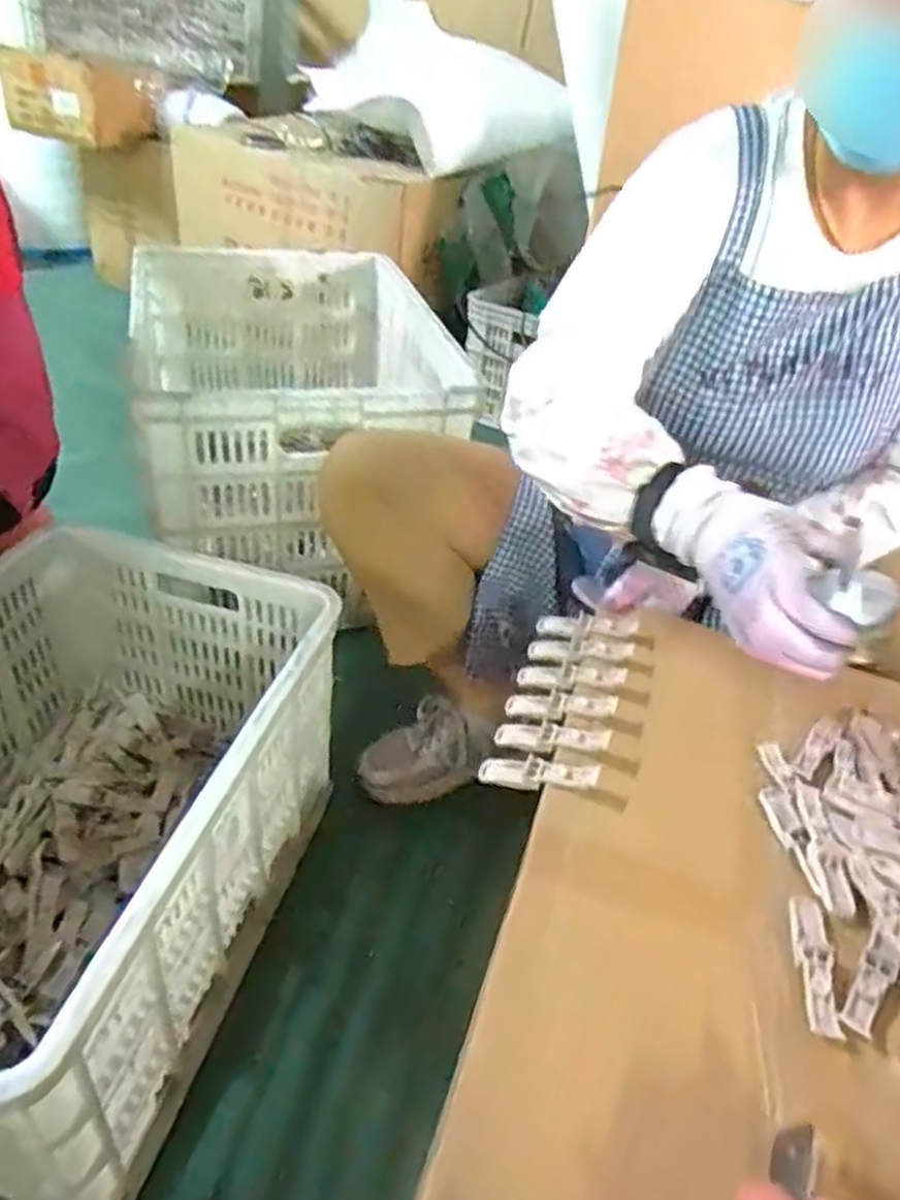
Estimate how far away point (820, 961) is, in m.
0.524
